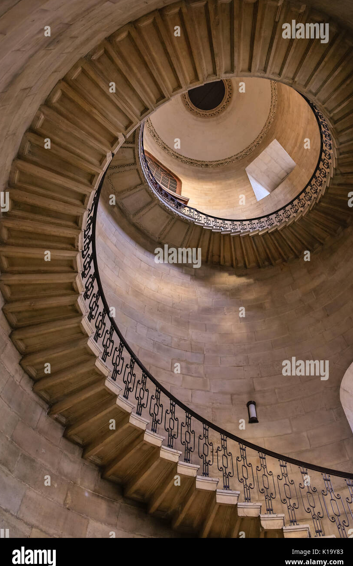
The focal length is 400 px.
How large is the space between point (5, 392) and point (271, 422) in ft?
16.1

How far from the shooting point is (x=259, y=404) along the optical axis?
794 centimetres

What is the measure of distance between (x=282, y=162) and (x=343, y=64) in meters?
7.25

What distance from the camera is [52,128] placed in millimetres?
5226

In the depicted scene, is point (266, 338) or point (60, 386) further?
point (266, 338)

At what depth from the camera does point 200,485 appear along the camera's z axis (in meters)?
5.23

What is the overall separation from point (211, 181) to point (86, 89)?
1031 centimetres

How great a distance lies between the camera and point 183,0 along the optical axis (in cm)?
551

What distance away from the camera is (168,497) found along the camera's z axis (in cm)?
552

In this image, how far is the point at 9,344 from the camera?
17.1ft

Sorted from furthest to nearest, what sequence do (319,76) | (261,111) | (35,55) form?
(261,111), (319,76), (35,55)

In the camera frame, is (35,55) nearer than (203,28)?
Yes

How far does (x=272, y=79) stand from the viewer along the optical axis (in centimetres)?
665

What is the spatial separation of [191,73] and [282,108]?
9.25m

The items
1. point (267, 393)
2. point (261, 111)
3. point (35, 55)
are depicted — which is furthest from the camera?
point (261, 111)

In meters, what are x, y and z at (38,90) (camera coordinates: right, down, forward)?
(-1.64, -2.30, 4.69)

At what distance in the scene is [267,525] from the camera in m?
5.07

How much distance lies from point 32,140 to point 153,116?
476 inches

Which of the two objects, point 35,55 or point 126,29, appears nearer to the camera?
point 35,55

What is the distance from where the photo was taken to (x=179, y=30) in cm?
567

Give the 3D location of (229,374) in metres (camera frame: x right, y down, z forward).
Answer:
(1.14, 1.97, 8.58)

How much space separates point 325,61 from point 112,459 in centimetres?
698

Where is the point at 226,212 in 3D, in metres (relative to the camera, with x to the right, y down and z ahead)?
(1.69, -2.40, 13.47)
